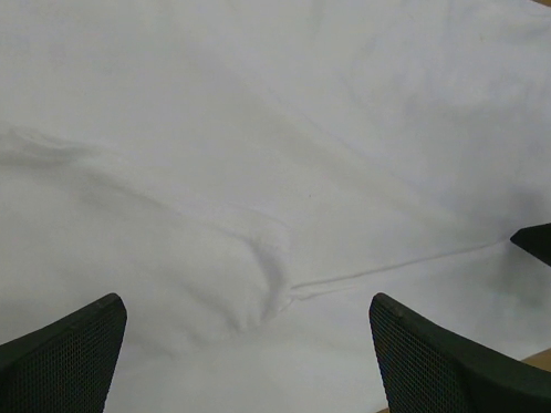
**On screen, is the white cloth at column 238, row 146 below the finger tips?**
No.

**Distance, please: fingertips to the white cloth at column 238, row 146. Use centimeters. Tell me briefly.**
It's 13.5 centimeters.

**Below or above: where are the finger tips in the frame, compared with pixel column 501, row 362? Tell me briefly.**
The finger tips appear above pixel column 501, row 362 in the frame.

